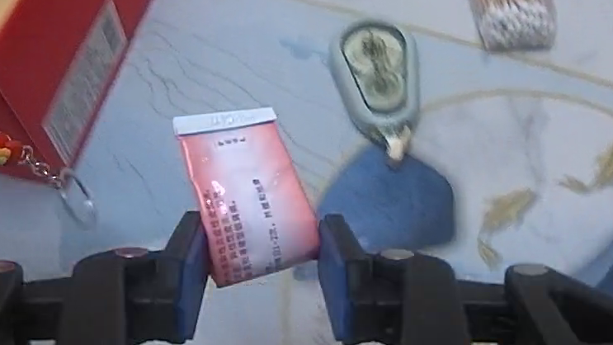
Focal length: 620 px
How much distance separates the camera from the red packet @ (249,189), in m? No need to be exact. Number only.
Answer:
0.14
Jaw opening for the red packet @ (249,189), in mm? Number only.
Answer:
25
